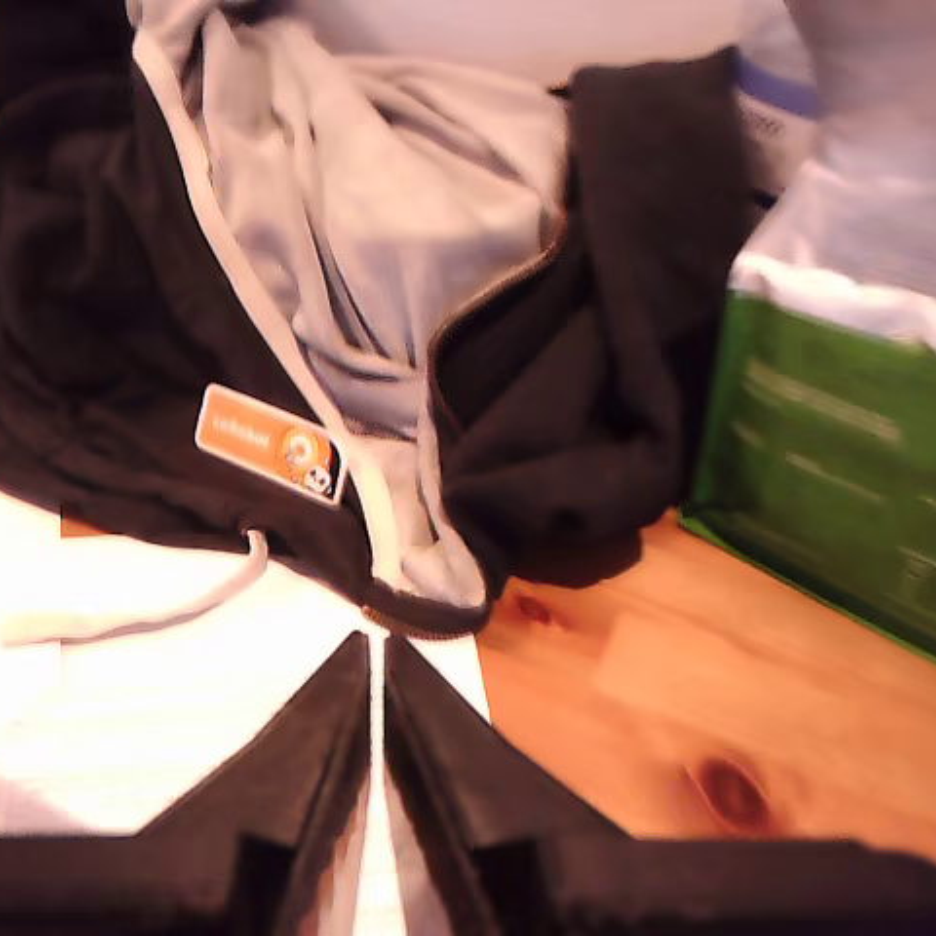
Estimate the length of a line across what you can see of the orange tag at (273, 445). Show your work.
Actual size ~ 3.7 cm
Edge pixels: (260, 475), (288, 412)
Size in the image = sqrt((288 - 260)**2 + (475 - 412)**2) = 69 px
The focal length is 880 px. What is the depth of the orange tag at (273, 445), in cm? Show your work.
Depth = focal length * actual size / size in the image = 880 * 3.7 / 69 = 47.2 cm
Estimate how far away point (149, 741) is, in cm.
34.6
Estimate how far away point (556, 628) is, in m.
0.38
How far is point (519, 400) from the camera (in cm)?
39.6
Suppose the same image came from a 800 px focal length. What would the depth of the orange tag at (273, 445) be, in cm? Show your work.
Depth = focal length * actual size / size in the image = 800 * 3.7 / 69 = 42.9 cm
